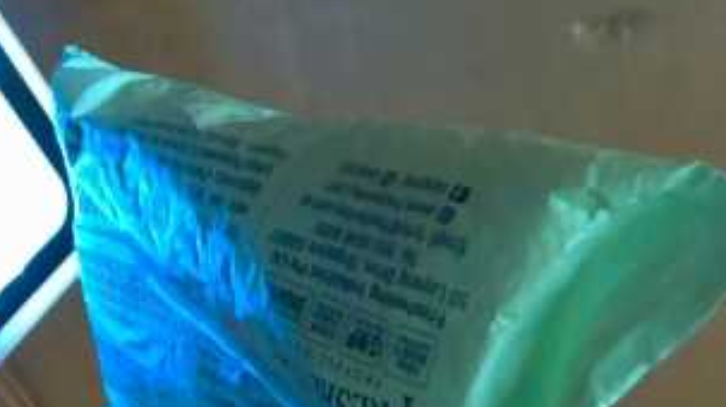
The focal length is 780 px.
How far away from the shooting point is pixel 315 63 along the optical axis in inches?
8.97

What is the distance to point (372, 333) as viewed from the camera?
0.253ft

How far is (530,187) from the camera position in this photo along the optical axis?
7.7 cm

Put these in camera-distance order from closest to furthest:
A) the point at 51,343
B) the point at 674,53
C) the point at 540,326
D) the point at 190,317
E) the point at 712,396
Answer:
the point at 540,326 → the point at 190,317 → the point at 674,53 → the point at 712,396 → the point at 51,343

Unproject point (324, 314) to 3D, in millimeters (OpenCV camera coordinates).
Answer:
(-4, 12, 81)

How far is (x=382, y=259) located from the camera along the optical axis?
79 mm

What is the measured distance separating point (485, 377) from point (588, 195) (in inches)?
0.81

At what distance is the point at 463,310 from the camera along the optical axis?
7.3 centimetres

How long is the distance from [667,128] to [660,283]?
0.504 ft

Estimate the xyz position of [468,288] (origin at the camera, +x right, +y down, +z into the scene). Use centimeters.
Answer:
(1.0, 0.8, 7.4)

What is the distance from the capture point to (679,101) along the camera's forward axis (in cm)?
21.4

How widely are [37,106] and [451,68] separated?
108 millimetres

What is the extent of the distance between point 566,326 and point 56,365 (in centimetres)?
24.4

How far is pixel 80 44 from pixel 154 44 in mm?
23

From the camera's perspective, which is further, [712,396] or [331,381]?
[712,396]

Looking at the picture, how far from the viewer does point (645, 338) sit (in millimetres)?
79

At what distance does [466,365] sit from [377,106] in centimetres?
16.4

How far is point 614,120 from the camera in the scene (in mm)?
219

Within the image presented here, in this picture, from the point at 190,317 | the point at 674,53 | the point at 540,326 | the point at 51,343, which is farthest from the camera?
the point at 51,343

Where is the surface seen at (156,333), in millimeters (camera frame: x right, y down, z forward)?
(-29, 18, 110)

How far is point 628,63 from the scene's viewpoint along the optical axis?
0.695ft
